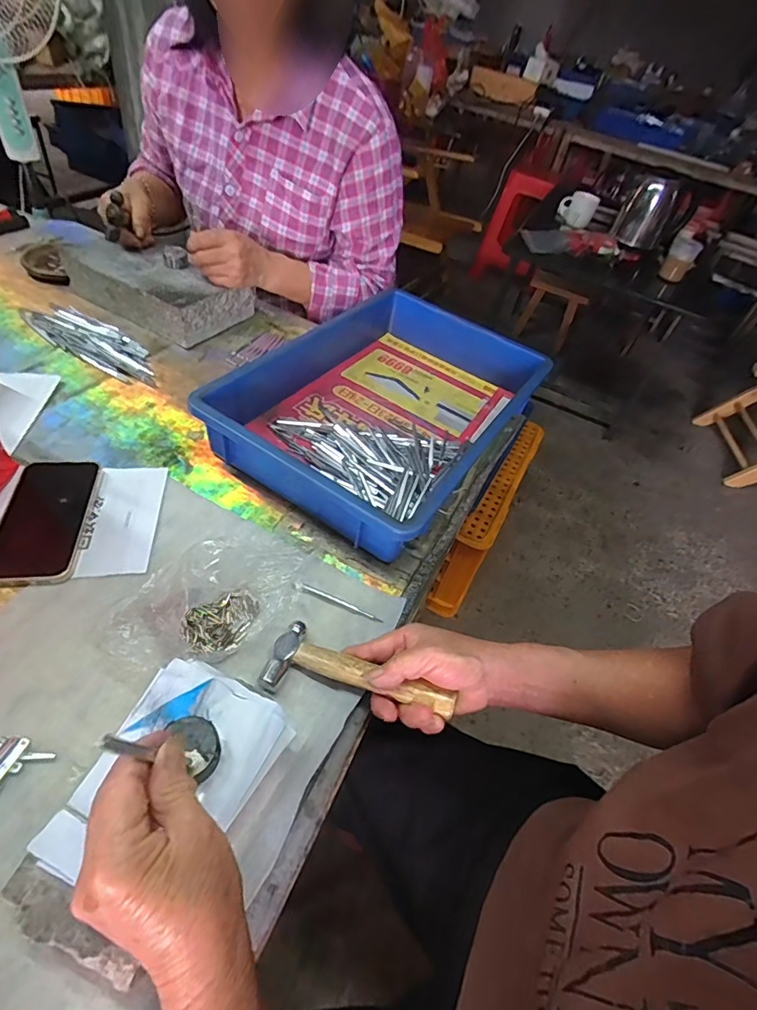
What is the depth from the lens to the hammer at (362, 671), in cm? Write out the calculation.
Edges: (264, 667), (457, 698)
Real span across the view: about 16.0 cm
Span in pixels = sqrt((457 - 264)^2 + (698 - 667)^2) = 195 px
Focal length: about 480 px
Depth = focal length * real span / span in pixels = 480 * 16.0 / 195 = 39.4 cm
